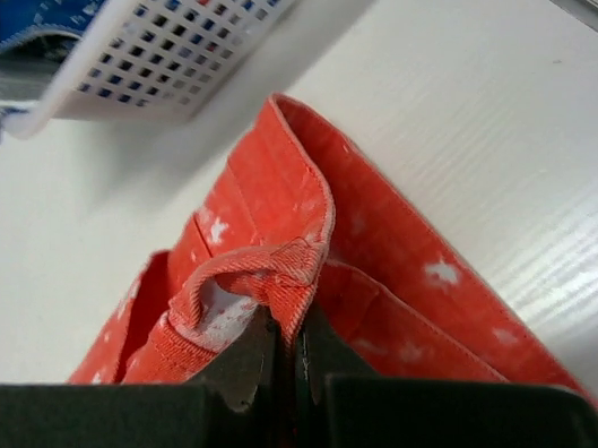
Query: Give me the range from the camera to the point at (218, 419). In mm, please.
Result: 37 mm.
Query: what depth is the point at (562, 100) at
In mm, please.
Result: 180 mm.
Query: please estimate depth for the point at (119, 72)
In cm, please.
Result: 23.8 cm.
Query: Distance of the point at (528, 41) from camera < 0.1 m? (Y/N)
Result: N.
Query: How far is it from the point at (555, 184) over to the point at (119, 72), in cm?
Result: 21.8 cm.
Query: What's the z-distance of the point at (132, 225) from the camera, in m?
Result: 0.342 m.
